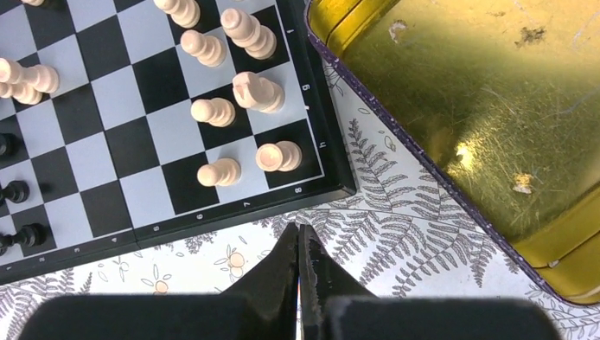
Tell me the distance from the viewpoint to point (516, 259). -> 147 millimeters
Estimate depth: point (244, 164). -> 214 millimeters
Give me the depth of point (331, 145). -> 200 millimeters
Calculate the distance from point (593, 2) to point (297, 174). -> 164 millimeters
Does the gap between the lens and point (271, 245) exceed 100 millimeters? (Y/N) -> Y
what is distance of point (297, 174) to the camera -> 206 millimeters
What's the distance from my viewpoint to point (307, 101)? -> 202 millimeters
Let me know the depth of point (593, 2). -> 177 millimeters
